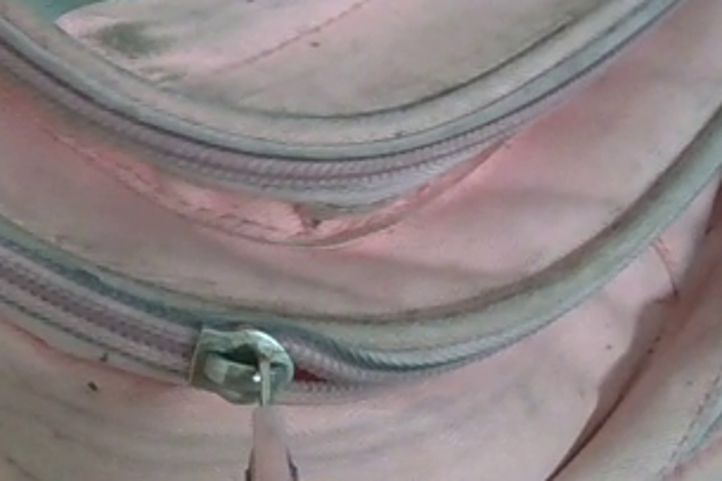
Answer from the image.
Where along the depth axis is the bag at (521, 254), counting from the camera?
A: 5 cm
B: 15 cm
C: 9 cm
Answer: B: 15 cm
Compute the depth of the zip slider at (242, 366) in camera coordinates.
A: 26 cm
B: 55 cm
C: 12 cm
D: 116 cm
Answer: C: 12 cm
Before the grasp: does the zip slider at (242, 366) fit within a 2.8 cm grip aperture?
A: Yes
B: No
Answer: A: Yes
